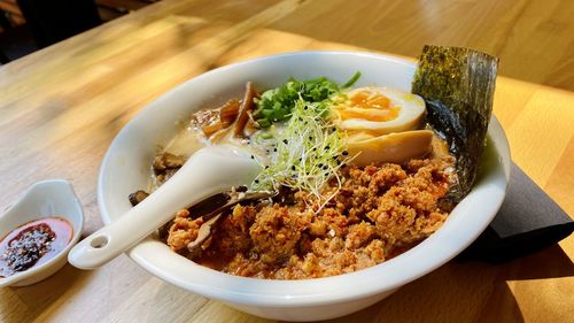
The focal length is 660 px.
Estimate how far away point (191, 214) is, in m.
0.353
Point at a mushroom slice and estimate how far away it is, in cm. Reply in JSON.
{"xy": [219, 212], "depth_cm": 35.1}
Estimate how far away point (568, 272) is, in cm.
34.1
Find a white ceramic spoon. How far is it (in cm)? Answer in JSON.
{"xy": [167, 202], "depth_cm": 33.9}
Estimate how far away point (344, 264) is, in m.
0.322
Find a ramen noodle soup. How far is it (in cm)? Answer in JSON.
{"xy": [319, 178], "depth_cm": 36.5}
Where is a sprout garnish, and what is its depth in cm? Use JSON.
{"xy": [304, 153], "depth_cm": 37.8}
